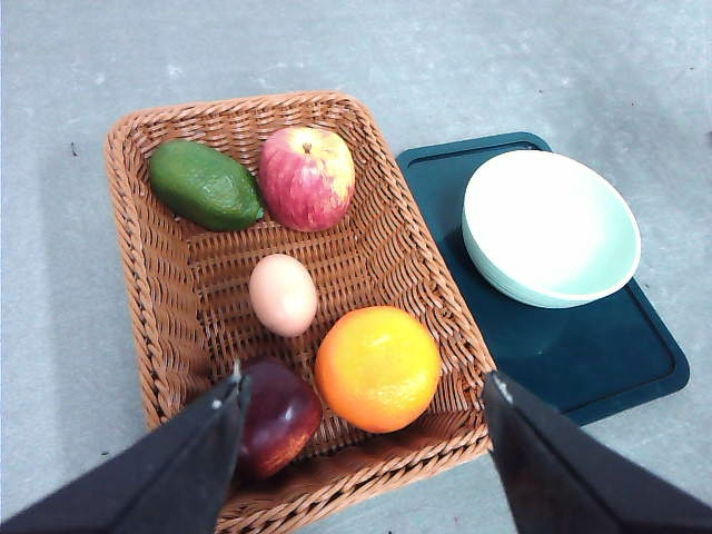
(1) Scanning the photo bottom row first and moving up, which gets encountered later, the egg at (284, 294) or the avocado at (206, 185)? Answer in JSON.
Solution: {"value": "the avocado"}
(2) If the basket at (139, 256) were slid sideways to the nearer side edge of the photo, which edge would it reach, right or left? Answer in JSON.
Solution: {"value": "left"}
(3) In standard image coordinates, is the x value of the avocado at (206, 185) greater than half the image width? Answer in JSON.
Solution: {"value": "no"}
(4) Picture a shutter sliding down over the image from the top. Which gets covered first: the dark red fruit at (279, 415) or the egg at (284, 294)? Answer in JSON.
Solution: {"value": "the egg"}
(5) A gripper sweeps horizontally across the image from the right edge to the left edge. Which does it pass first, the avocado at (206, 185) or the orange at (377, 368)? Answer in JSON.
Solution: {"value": "the orange"}
